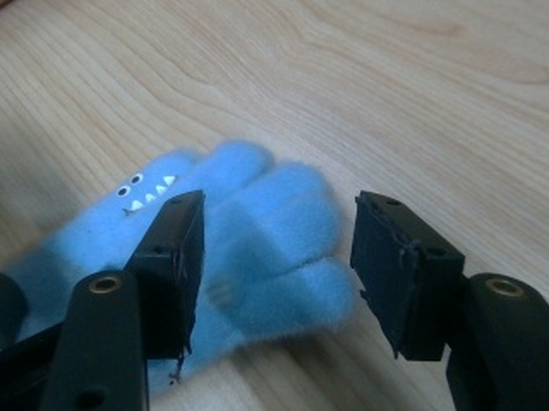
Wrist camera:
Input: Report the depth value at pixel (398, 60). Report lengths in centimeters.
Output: 16.8 centimeters
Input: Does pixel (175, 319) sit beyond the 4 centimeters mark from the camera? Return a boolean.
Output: true
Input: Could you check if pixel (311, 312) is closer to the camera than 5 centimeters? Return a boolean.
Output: false
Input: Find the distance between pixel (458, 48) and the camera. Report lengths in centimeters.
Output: 16.8 centimeters
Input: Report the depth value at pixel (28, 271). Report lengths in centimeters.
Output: 11.9 centimeters
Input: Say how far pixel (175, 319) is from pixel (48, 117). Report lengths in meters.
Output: 0.152 meters
